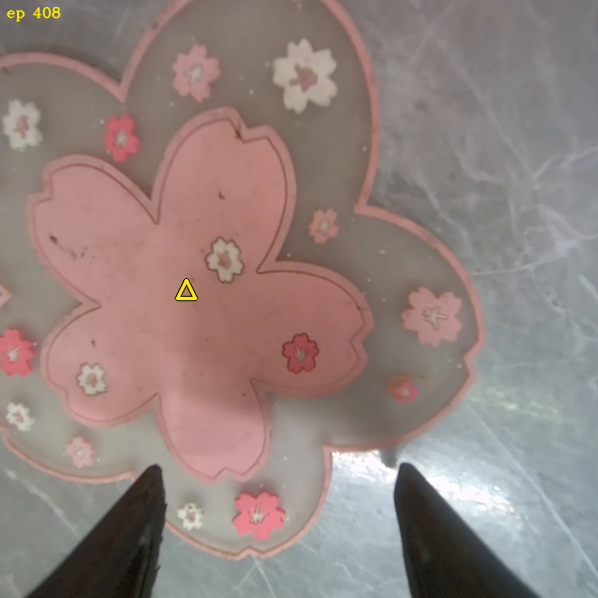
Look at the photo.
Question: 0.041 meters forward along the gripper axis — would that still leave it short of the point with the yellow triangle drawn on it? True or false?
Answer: false

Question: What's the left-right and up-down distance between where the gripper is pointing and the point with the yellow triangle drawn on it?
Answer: left: 0.025 meters; up: 0.046 meters

